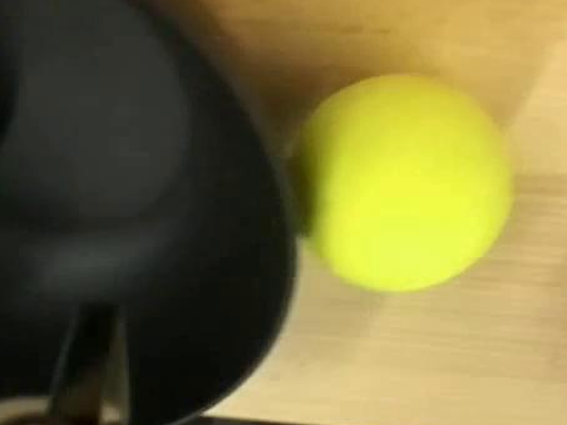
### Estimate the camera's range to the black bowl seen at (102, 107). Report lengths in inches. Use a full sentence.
The black bowl seen at (102, 107) is at a depth of 11.1 inches.

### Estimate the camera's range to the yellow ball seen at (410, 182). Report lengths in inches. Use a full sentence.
The yellow ball seen at (410, 182) is at a depth of 9.1 inches.

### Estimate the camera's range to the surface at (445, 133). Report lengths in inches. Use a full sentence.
The surface at (445, 133) is at a depth of 9.1 inches.

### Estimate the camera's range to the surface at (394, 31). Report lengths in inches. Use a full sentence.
The surface at (394, 31) is at a depth of 10.3 inches.

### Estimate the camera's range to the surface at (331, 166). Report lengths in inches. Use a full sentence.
The surface at (331, 166) is at a depth of 9.3 inches.

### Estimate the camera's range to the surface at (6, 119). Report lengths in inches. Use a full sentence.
The surface at (6, 119) is at a depth of 11.3 inches.

